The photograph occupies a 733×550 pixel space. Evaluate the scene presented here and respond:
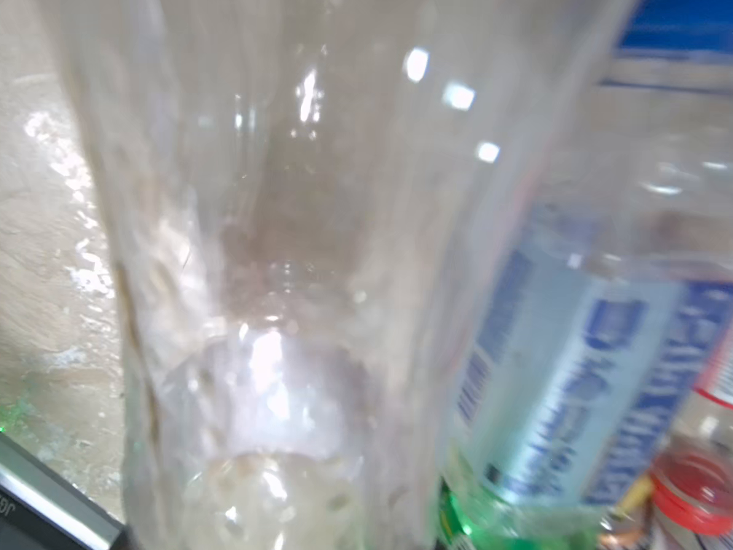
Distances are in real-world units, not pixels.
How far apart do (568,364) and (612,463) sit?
0.04 metres

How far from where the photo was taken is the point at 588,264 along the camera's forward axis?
0.12 m

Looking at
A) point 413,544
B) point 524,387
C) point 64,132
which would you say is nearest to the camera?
point 413,544

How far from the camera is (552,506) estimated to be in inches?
5.88

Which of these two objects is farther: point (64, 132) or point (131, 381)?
point (131, 381)

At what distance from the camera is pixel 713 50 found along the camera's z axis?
0.366ft

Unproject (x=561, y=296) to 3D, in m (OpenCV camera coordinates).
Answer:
(0.048, 0.005, 0.120)

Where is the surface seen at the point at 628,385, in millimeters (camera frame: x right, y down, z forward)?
(69, 28, 132)

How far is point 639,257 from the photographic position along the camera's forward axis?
117mm

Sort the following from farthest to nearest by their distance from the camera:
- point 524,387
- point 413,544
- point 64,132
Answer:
point 524,387 → point 64,132 → point 413,544

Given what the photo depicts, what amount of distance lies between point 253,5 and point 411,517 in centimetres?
19.8

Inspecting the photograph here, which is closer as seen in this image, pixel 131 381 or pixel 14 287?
pixel 14 287

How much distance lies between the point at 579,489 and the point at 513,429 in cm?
3.1

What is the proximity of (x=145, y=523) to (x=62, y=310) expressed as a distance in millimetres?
88

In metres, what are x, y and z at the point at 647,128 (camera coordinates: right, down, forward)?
(0.064, -0.032, 0.115)

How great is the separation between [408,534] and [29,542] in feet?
0.60

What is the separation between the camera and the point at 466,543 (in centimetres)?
18.9

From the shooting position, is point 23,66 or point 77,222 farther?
point 77,222

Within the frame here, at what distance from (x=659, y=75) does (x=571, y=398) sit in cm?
7.8

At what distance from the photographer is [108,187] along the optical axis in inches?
4.45

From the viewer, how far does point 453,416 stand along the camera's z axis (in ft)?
0.54

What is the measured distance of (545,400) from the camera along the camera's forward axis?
5.12 inches

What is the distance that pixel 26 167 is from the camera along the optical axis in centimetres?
10.3
